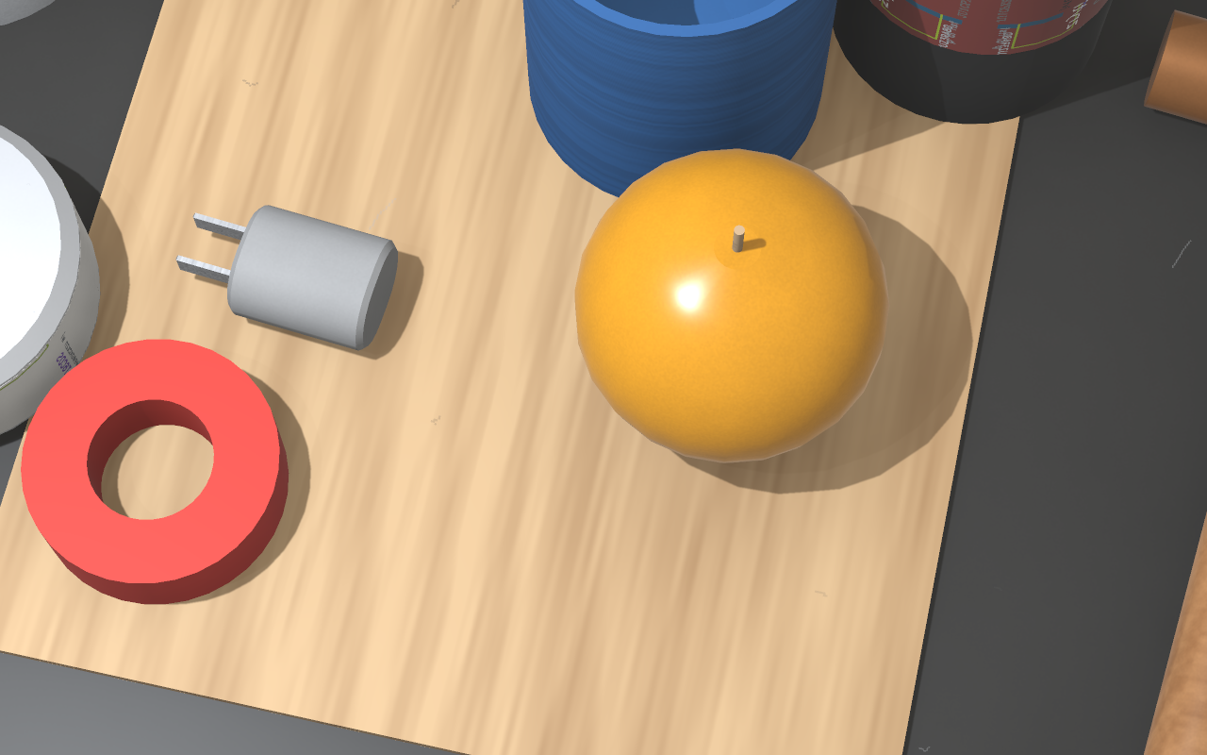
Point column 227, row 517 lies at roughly 63 cm from the camera.
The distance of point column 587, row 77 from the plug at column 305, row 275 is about 9 cm.
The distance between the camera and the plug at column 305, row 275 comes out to 65 cm.
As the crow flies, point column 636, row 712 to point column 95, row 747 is 14 cm.
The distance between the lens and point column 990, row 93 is 67 cm.
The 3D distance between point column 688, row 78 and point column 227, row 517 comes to 16 cm.
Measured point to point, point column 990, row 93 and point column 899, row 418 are 9 cm apart.
